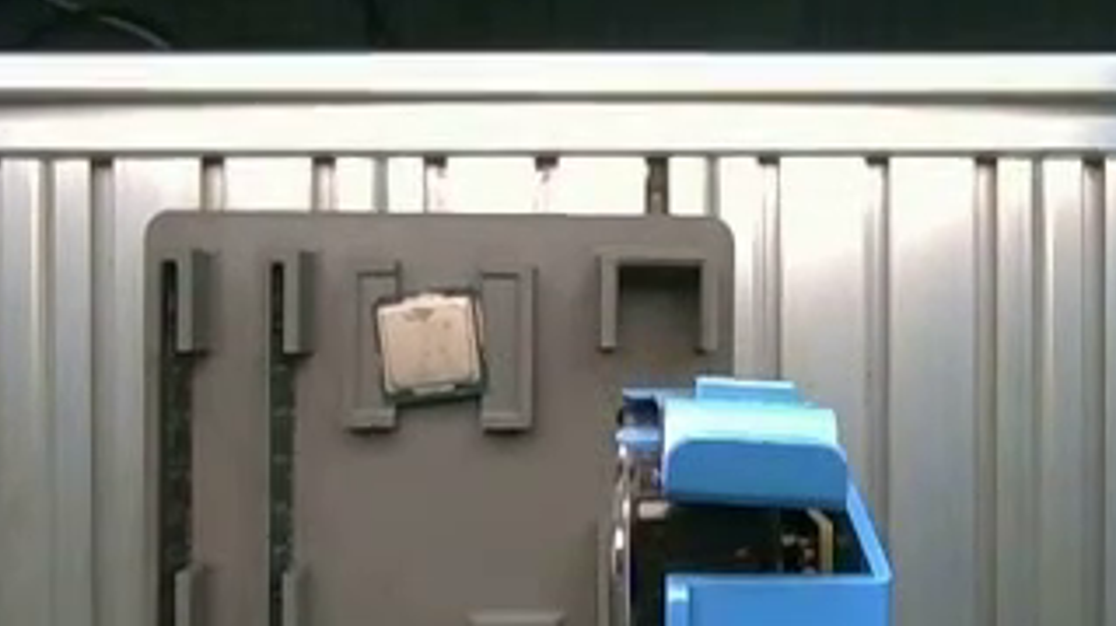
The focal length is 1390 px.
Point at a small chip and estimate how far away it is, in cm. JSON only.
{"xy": [428, 333], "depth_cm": 47.7}
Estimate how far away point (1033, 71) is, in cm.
50.3
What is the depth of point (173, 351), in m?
0.468
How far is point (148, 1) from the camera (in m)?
1.343
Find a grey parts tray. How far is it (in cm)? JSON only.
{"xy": [383, 393], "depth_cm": 47.9}
